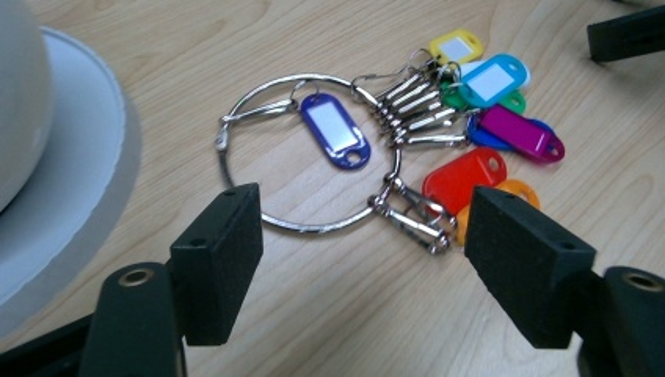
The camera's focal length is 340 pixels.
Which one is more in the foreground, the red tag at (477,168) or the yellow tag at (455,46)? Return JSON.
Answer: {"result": "red tag"}
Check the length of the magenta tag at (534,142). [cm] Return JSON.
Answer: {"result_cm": 4.3}
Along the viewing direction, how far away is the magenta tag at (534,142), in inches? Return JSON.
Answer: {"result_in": 6.5}
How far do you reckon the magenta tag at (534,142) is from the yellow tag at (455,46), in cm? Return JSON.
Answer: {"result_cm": 7.2}
